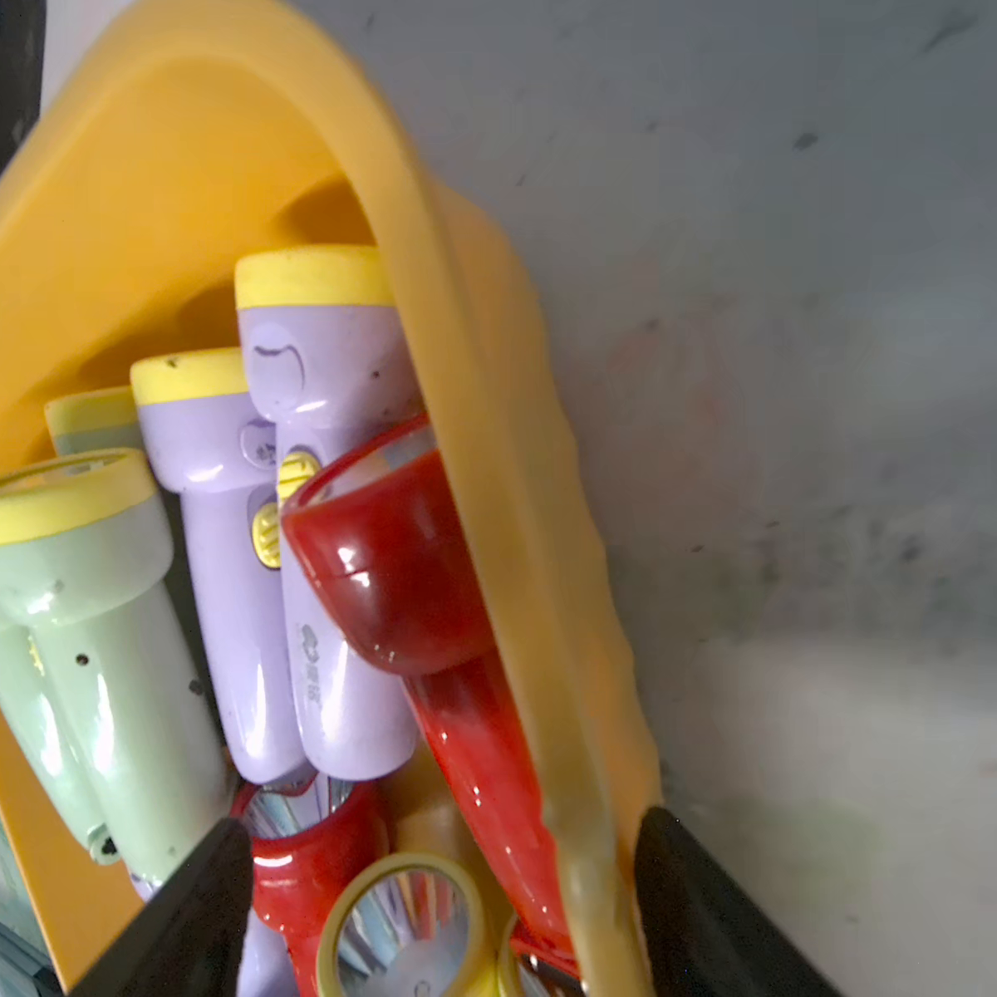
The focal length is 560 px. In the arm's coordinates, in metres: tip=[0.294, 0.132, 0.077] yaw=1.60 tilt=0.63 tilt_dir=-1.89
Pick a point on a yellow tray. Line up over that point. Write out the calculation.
Yellow tray: at (217, 143)
Spot straight below the gripper: (467, 786)
Gap right in the image ≈ -0.050 m
Gap up in the image ≈ 0.107 m
Image right, in the arm's axes = (cos(yaw), sin(yaw)) = (cos(1.60), sin(1.60)) = (-0.029, 1.000)
Image up, in the arm's axes = (-sin(yaw), cos(yaw)) = (-1.000, -0.029)
Move = gap right × image right + gap up × image up = -0.050 × (-0.029, 1.000) + 0.107 × (-1.000, -0.029) = (-0.106, -0.053) m
Target = tip + move = (0.294, 0.132) + (-0.106, -0.053) = (0.188, 0.079) m
Distance to move = √((-0.106)² + (-0.053)²) = 0.119 m
Lined up already (within 0.02 m)? 0.119 ≥ 0.02, so no
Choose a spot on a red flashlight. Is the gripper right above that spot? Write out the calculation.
Red flashlight: at (316, 828)
Spot straight below the gripper: (467, 786)
Gap right in the image ≈ -0.046 m
Gap up in the image ≈ -0.037 m
Image right, in the arm's axes = (cos(yaw), sin(yaw)) = (cos(1.60), sin(1.60)) = (-0.029, 1.000)
Image up, in the arm's axes = (-sin(yaw), cos(yaw)) = (-1.000, -0.029)
Move = gap right × image right + gap up × image up = -0.046 × (-0.029, 1.000) + (-0.037) × (-1.000, -0.029) = (0.038, -0.045) m
Target = tip + move = (0.294, 0.132) + (0.038, -0.045) = (0.332, 0.087) m
Distance to move = √(0.038² + (-0.045)²) = 0.059 m
Lined up (within 0.02 m)? 0.059 ≥ 0.02, so no
